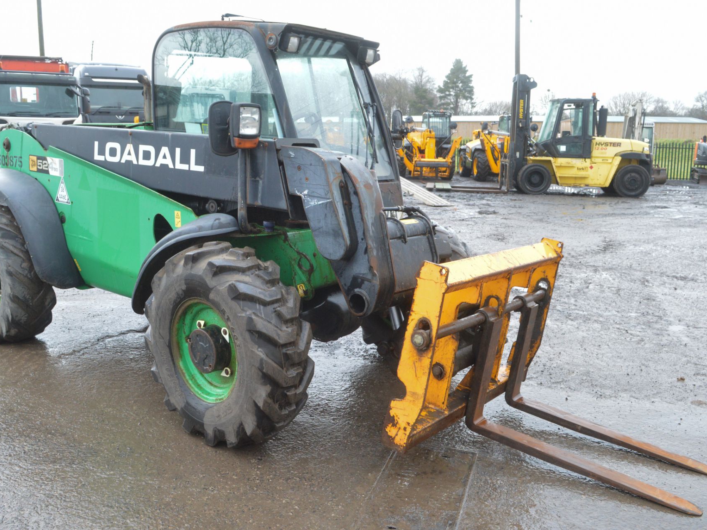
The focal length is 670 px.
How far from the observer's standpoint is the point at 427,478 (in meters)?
3.51

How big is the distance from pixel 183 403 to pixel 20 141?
9.72 ft

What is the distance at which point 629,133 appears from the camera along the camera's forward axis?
83.1 feet

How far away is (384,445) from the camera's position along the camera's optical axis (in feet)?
12.2

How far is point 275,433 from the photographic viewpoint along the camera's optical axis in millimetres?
3595

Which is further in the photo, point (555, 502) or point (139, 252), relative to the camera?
point (139, 252)

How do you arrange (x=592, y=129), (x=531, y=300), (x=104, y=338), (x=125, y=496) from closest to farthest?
(x=125, y=496) → (x=531, y=300) → (x=104, y=338) → (x=592, y=129)

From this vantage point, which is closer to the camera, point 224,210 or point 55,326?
point 224,210

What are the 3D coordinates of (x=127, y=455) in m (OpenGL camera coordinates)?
(-1.25, -1.05, -3.68)

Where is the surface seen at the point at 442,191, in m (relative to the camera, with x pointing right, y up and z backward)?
(2.66, 2.21, -20.05)

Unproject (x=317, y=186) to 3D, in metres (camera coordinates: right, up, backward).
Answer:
(-0.19, 0.41, -3.50)

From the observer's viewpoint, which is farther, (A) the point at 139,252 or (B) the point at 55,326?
(B) the point at 55,326

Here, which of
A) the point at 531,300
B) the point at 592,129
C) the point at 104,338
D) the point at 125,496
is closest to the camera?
the point at 125,496

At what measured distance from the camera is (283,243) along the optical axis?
4048 millimetres

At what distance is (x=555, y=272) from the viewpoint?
4136 millimetres

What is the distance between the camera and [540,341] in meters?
4.24

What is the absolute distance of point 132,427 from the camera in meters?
4.01

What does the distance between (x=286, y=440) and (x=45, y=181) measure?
2.96m

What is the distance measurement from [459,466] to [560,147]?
17.3m

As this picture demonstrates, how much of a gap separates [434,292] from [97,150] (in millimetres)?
2915

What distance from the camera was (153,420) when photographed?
13.5 ft

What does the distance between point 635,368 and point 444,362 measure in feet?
8.20

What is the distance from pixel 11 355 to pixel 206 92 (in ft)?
8.87
